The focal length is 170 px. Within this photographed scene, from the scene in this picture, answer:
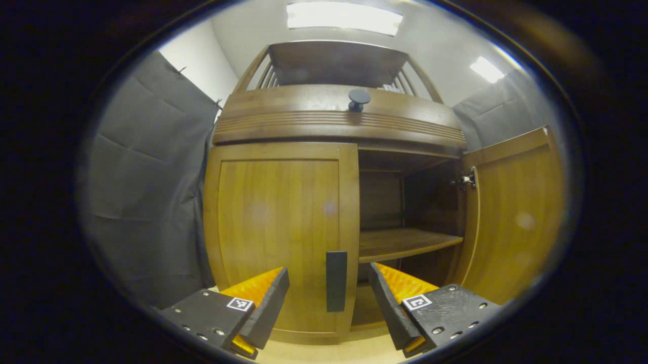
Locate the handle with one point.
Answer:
(336, 280)

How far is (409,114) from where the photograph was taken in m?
0.312

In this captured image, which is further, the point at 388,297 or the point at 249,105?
the point at 249,105

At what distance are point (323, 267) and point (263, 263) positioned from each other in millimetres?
107

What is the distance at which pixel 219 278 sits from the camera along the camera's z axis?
0.757ft

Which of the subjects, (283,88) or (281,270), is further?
(283,88)

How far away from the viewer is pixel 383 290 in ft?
0.291

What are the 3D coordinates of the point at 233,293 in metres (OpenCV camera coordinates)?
(-0.065, 0.089, 0.077)

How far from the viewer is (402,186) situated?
0.675 metres

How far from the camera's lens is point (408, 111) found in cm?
31.3

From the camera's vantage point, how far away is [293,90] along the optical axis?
306 millimetres

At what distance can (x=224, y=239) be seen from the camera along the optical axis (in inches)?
9.67

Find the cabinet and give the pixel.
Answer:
[334,117]

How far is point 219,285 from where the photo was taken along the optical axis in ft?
0.747

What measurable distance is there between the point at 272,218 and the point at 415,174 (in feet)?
1.895

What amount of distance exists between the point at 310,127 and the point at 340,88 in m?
0.151

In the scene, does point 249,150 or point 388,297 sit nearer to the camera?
point 388,297

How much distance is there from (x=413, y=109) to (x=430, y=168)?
27.3 cm

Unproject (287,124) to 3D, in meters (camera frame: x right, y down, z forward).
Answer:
(-0.069, -0.132, 0.286)
